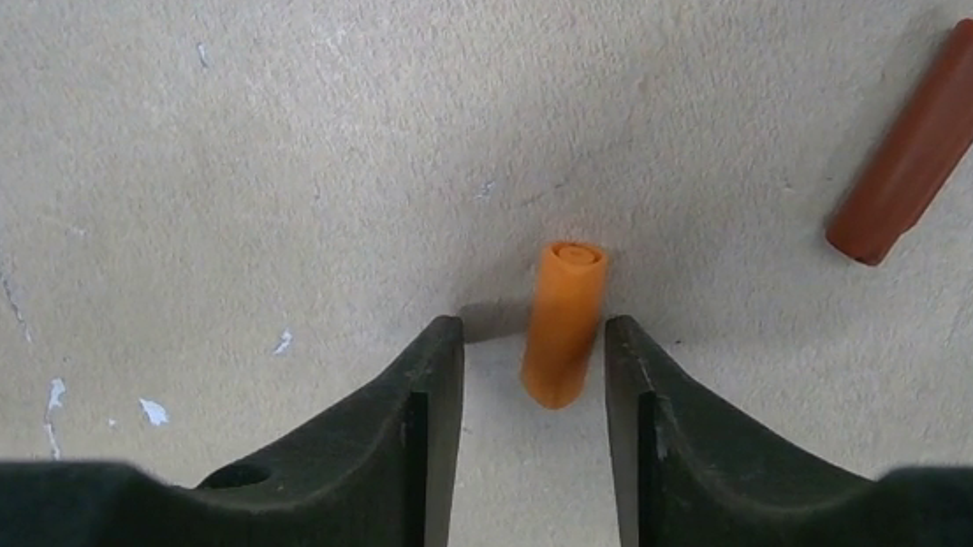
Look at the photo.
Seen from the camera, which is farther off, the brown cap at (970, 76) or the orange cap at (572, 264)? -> orange cap
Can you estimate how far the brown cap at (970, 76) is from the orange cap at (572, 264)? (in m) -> 0.07
